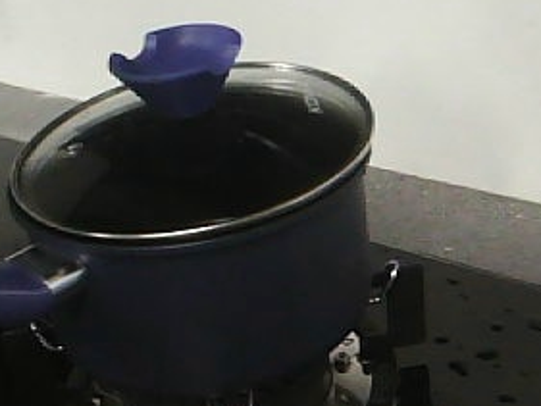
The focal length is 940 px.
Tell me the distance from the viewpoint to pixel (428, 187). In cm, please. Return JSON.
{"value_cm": 68.1}
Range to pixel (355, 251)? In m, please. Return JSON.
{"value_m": 0.416}
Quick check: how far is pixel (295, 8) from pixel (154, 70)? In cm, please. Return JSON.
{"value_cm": 32.2}
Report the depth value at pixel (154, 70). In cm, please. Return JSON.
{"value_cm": 40.9}
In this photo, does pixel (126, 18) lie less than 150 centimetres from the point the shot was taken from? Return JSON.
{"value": true}
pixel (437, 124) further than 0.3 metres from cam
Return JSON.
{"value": true}
